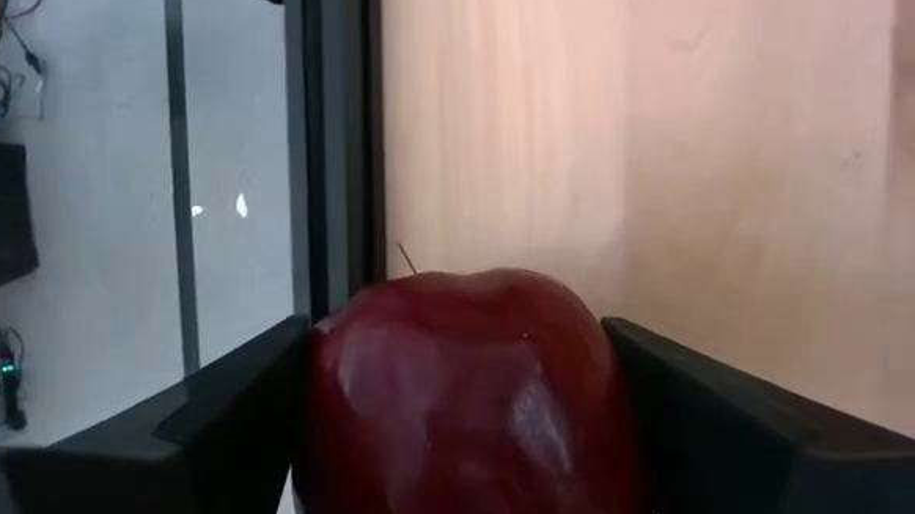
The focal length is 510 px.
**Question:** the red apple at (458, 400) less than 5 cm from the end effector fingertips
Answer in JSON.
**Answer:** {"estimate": true}

